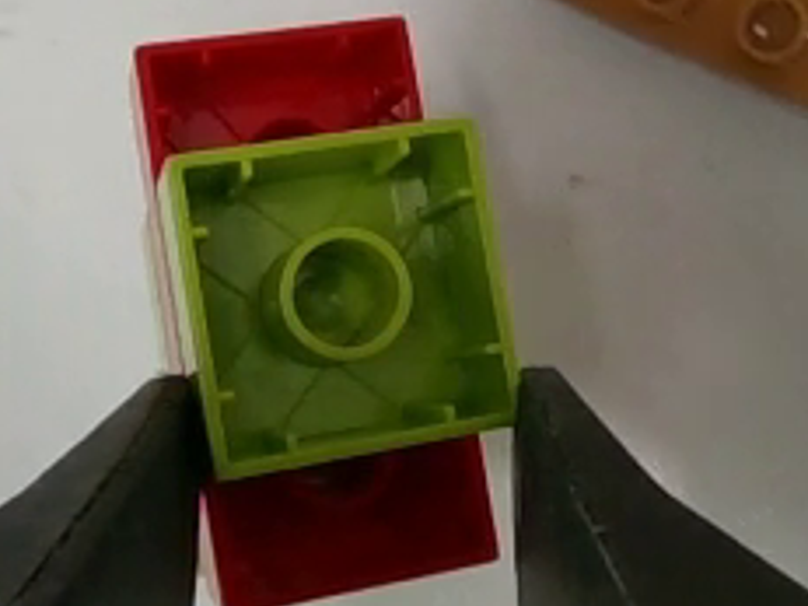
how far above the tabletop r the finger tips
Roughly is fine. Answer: 59 mm.
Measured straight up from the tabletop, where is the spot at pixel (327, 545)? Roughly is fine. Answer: 59 mm.
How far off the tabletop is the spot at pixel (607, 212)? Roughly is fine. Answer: 0 mm.
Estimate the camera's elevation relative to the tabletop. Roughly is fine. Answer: 186 mm.
